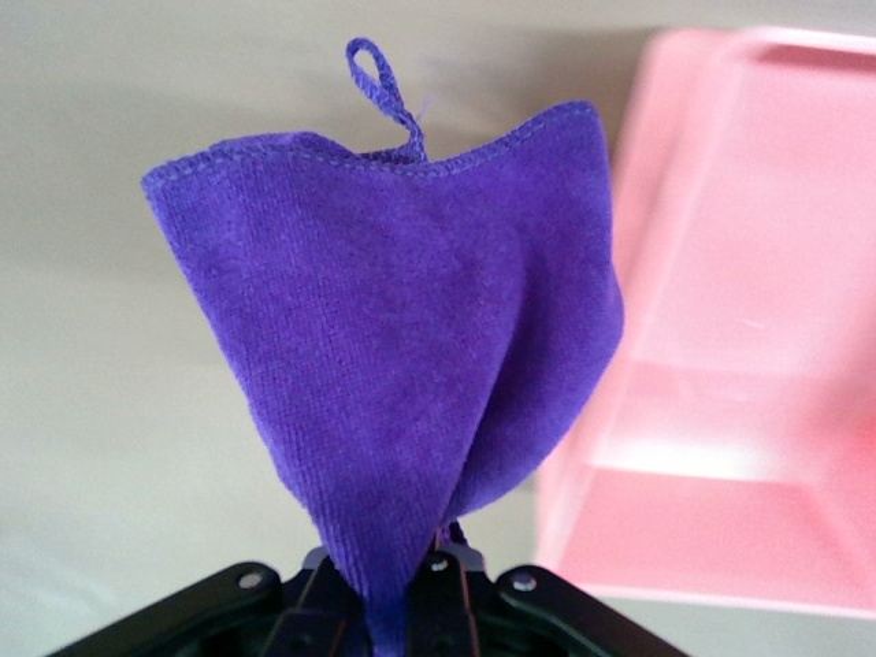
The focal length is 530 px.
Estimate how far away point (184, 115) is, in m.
0.27
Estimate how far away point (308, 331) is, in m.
0.11
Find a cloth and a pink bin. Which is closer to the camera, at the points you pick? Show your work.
Cloth: pixel (415, 315), depth ≈ 12.2 cm
Pink bin: pixel (713, 472), depth ≈ 41.3 cm
Compare the depths: 12.2 < 41.3
Closer to the camera: cloth
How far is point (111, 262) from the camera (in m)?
0.33
